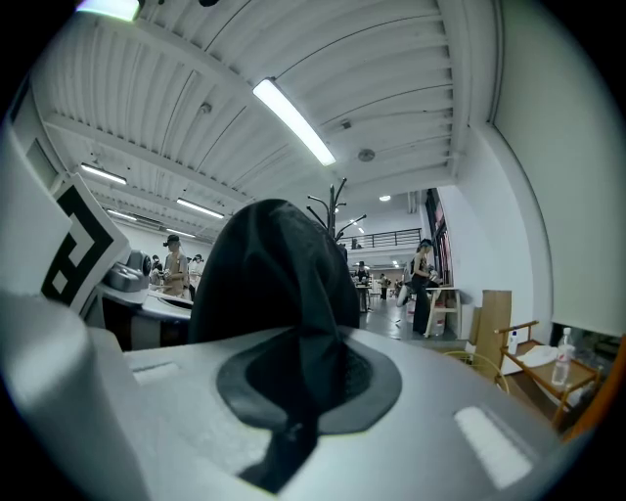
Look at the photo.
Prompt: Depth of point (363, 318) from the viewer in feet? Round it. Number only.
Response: 11

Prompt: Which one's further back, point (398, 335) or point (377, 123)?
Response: point (398, 335)

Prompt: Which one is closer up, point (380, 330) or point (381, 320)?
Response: point (380, 330)

